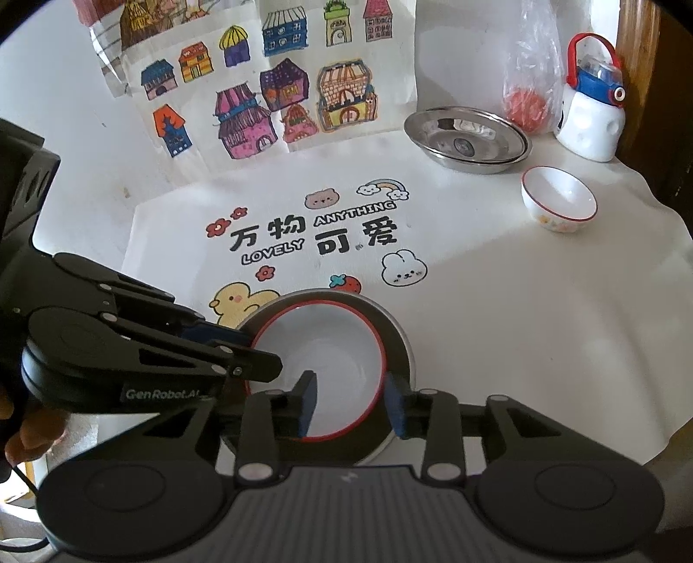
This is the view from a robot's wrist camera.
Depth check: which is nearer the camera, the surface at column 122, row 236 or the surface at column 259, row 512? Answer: the surface at column 259, row 512
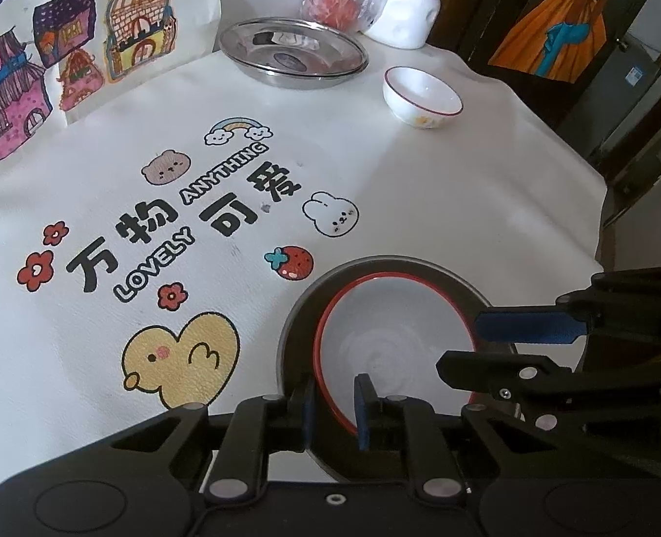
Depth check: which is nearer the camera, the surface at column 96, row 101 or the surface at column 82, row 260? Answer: the surface at column 82, row 260
